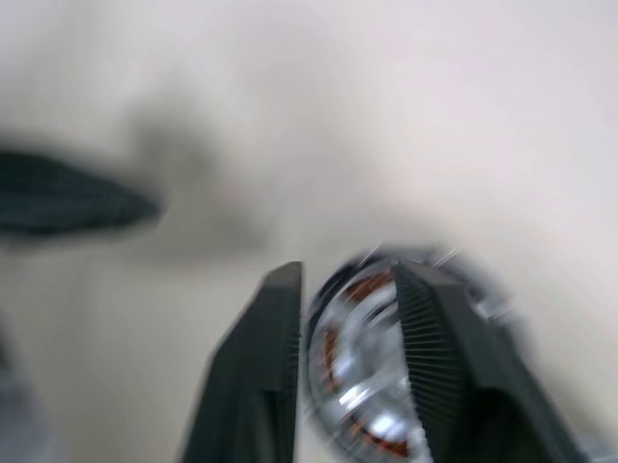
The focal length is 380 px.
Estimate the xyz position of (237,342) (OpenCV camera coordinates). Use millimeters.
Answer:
(-12, 20, 67)

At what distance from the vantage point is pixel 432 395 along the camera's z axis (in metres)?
0.074

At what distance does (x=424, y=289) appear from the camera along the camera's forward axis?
0.260 ft

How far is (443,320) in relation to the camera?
69mm

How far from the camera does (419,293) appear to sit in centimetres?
8.2

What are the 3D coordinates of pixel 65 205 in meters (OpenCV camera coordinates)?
(-0.077, -0.008, 0.121)

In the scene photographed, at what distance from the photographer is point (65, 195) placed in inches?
4.84

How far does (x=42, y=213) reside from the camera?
11.8 cm

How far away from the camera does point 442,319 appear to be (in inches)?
2.73

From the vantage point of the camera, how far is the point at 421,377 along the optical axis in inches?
3.13

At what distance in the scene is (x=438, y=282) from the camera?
0.079 m
